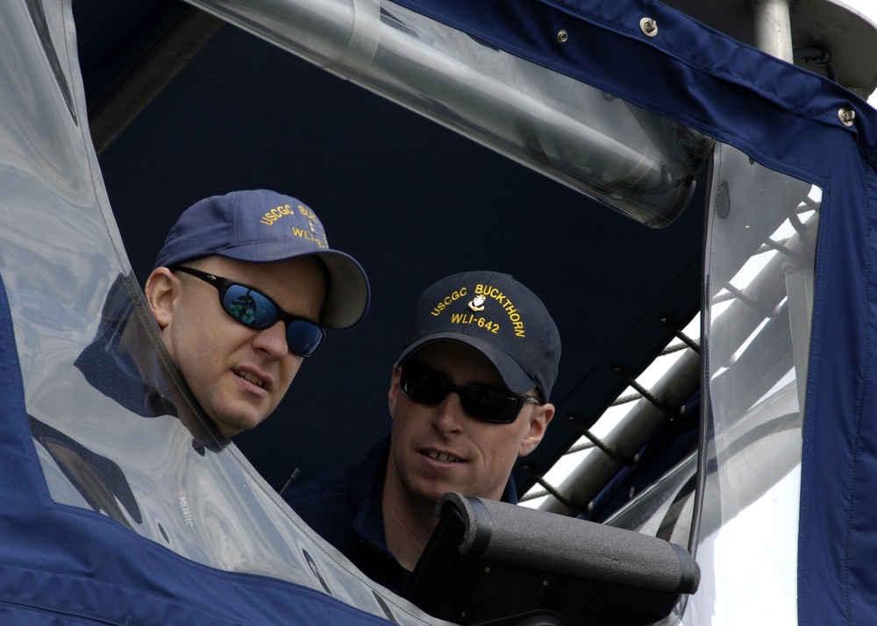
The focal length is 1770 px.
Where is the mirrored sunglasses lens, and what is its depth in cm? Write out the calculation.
Location: (249, 307)
Edges: (225, 294), (275, 321)
Apparent size = sqrt((275 - 225)^2 + (321 - 294)^2) = 57 px
True size: about 6.5 cm
Distance from the camera = focal length * true size / apparent size = 1770 * 6.5 / 57 = 201.8 cm
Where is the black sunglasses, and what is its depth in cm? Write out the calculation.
Location: (261, 311)
Edges: (174, 266), (319, 345)
Apparent size = sqrt((319 - 174)^2 + (345 - 266)^2) = 165 px
True size: about 19.0 cm
Distance from the camera = focal length * true size / apparent size = 1770 * 19.0 / 165 = 203.8 cm
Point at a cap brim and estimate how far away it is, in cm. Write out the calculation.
Location: (488, 352)
Edges: (418, 339), (536, 385)
Apparent size = sqrt((536 - 418)^2 + (385 - 339)^2) = 127 px
True size: about 16.6 cm
Distance from the camera = focal length * true size / apparent size = 1770 * 16.6 / 127 = 231.4 cm
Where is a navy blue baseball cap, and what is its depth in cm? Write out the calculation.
Location: (268, 242)
Edges: (182, 212), (368, 288)
Apparent size = sqrt((368 - 182)^2 + (288 - 212)^2) = 201 px
True size: about 24.0 cm
Distance from the camera = focal length * true size / apparent size = 1770 * 24.0 / 201 = 211.3 cm
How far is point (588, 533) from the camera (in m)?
1.938
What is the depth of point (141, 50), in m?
2.608
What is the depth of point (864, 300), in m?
2.364
